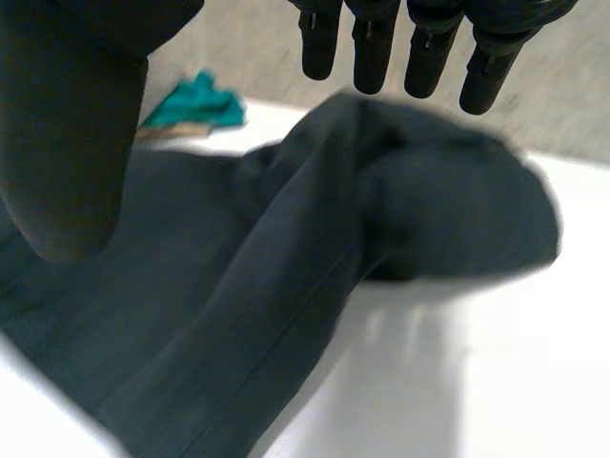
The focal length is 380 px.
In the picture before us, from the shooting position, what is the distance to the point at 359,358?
0.984ft

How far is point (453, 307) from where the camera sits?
0.336 metres

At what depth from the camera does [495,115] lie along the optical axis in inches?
24.60

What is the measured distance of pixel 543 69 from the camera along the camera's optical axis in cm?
56.5

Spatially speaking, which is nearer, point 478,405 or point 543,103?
point 478,405

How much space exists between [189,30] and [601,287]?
0.844m

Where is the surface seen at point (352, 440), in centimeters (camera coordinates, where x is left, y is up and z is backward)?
(-3.4, -14.4, -25.0)

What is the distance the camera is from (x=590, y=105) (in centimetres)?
56.0

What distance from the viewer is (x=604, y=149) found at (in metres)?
0.578

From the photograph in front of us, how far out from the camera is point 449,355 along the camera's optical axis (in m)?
0.298

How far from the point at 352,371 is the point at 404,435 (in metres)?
0.057

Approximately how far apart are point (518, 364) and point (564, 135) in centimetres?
47.1

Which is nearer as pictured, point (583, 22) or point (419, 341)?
point (419, 341)

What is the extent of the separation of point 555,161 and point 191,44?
0.746m

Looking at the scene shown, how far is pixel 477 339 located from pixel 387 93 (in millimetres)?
508

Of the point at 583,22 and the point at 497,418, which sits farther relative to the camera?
the point at 583,22

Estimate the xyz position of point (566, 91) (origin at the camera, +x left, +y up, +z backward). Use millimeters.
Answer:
(-402, 205, -565)

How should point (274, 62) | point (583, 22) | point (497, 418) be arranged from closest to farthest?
point (497, 418)
point (583, 22)
point (274, 62)

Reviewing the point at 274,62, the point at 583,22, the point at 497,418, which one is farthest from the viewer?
the point at 274,62

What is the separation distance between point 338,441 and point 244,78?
73.0 cm

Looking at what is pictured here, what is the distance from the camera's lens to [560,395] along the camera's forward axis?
0.869 ft

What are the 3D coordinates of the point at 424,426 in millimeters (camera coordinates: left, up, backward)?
(-84, -137, -255)

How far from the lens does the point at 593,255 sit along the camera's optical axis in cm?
38.1
